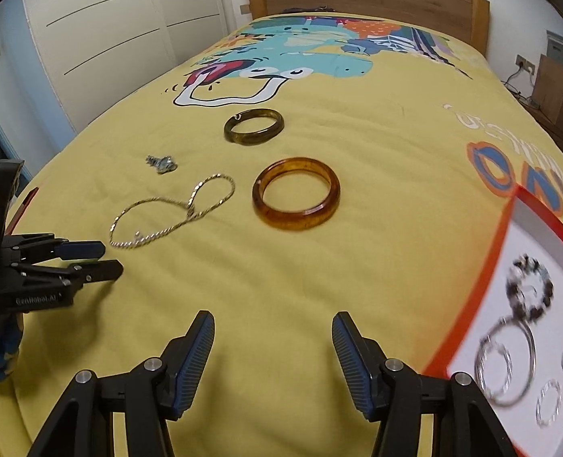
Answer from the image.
Seen from the camera, which is farther off, pixel (265,59) or pixel (127,78)? Answer: pixel (127,78)
Could you figure out which of pixel (478,285) and pixel (248,94) is farther away? Answer: pixel (248,94)
What's the distance from my viewpoint to pixel (221,216), in inches? A rough figure will do. Digits only. Answer: 8
Find the real distance, not the image one, between pixel (109,233) and pixel (223,230). Measure in inches. A rough figure will do. Digits only. Answer: 6
Estimate how far from the lens pixel (109,233) is. Measure in inches. A rough figure will do. Digits only. Answer: 9
depth from camera for pixel (223,230)
Measure in inches. A rough figure will do. Digits only. Answer: 8
